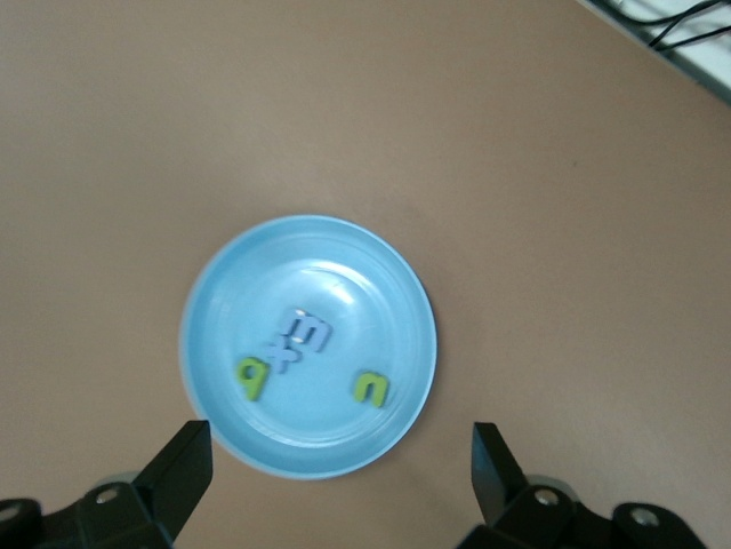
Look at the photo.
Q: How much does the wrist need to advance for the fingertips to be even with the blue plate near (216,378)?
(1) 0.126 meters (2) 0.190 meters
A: 2
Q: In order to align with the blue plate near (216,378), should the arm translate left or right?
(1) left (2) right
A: 1
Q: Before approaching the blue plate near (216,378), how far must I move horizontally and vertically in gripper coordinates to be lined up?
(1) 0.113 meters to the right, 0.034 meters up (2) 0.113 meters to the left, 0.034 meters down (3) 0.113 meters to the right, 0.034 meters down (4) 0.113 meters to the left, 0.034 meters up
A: 2
